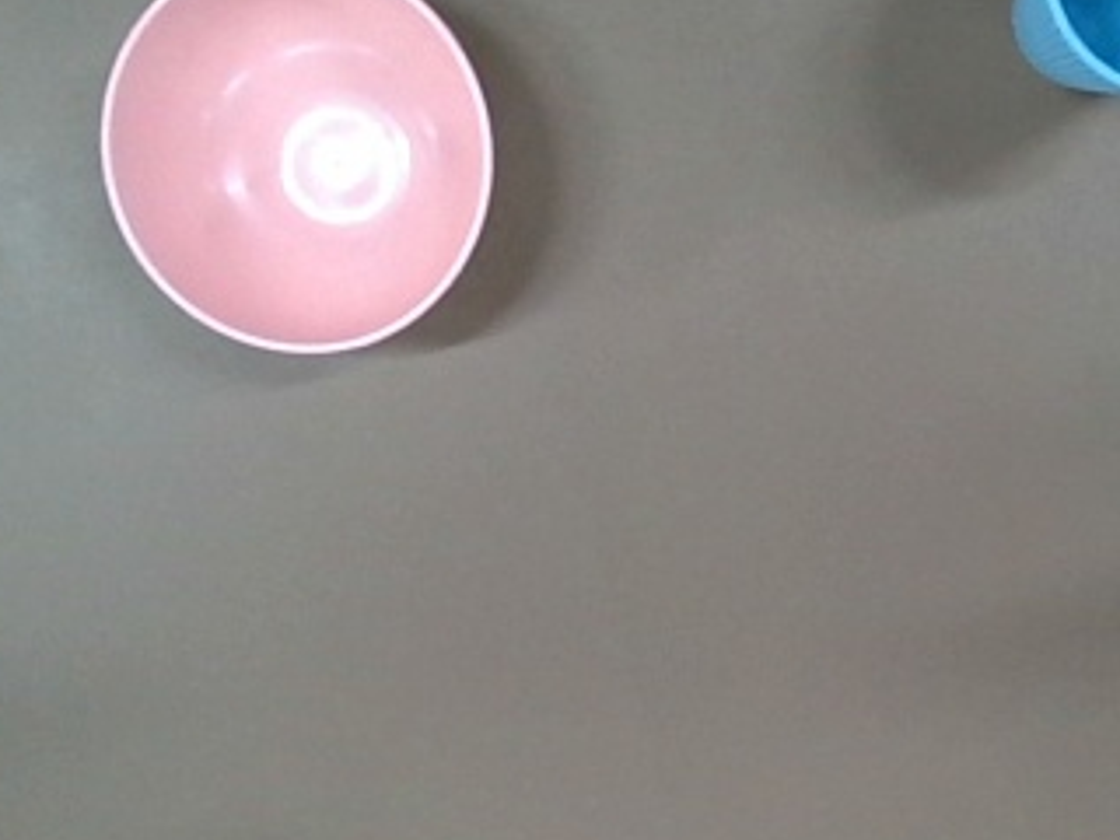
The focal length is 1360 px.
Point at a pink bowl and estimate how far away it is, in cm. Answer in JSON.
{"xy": [299, 113], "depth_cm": 49.9}
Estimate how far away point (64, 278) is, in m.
0.529
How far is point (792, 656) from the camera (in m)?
0.554
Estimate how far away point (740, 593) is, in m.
0.549
